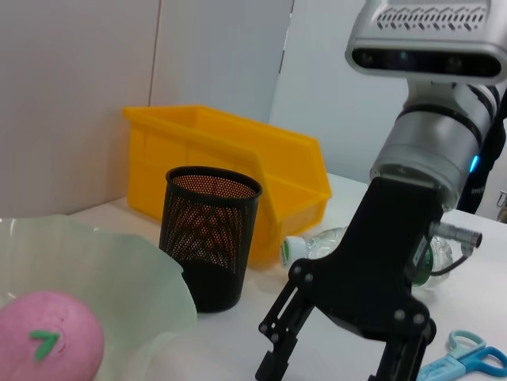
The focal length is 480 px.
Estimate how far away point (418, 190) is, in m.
0.276
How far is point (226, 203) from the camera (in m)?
0.371
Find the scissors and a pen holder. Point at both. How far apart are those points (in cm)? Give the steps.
Scissors: at (463, 360), depth ≈ 39.1 cm
Pen holder: at (210, 204), depth ≈ 37.0 cm
Gap in the image plane ≈ 23.8 cm
Depth gap = 39.1 - 37.0 = 2.1 cm
Distance = √(gap in the image plane² + depth gap²) = √(23.8² + 2.1²) = 23.9 cm
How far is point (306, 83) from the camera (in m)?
0.935
